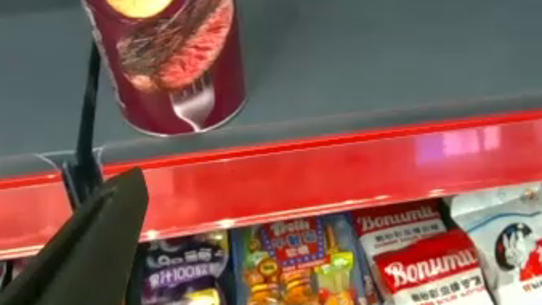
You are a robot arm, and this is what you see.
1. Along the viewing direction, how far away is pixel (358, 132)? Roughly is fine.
About 26cm from the camera.
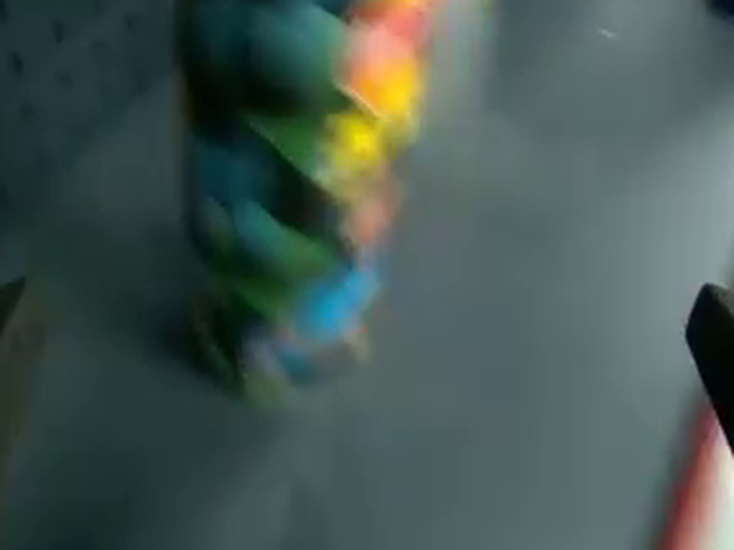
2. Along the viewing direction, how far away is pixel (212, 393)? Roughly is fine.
About 32cm from the camera.
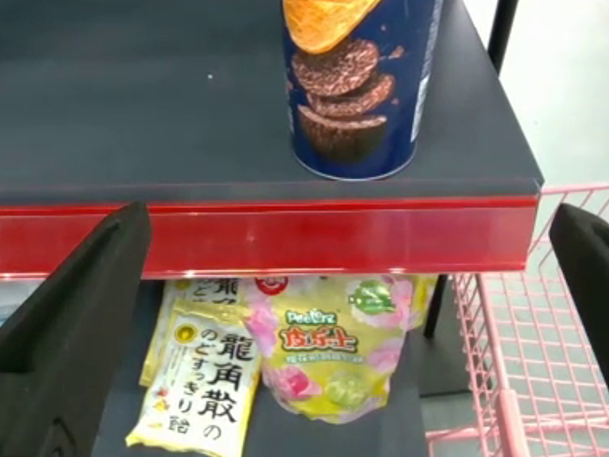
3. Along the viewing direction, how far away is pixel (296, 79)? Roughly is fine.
About 24cm from the camera.
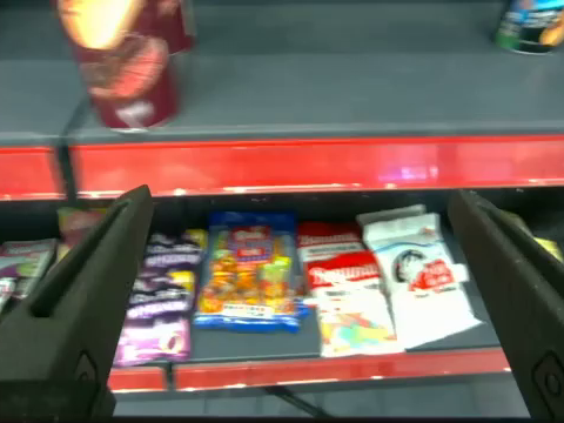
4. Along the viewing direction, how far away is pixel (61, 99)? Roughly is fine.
About 32cm from the camera.
